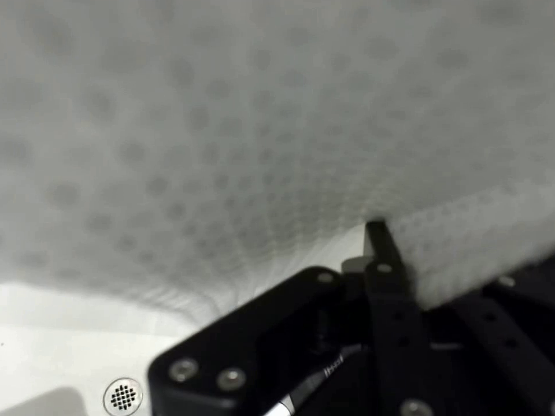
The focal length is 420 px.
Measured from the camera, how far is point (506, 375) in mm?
75

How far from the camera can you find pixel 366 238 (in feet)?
0.515

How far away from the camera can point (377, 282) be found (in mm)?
117

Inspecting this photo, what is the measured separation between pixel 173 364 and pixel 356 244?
0.096m

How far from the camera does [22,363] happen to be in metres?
1.491

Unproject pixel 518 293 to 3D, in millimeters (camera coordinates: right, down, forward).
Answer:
(65, 23, 110)

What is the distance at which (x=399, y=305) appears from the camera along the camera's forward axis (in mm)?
99

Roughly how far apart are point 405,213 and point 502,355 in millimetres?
72

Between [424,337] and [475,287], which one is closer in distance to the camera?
[424,337]

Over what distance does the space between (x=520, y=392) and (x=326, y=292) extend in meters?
0.052

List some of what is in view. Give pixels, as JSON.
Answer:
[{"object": "curtain", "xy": [259, 126]}]

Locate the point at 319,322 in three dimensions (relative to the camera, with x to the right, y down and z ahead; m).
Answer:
(0.012, 0.032, 0.119)

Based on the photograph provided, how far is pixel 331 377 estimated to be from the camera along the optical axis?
0.287 feet

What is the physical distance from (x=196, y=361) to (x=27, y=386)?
5.551 ft

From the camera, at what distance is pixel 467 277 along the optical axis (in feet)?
0.387

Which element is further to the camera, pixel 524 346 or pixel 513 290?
pixel 513 290

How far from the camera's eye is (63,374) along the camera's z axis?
1488 mm
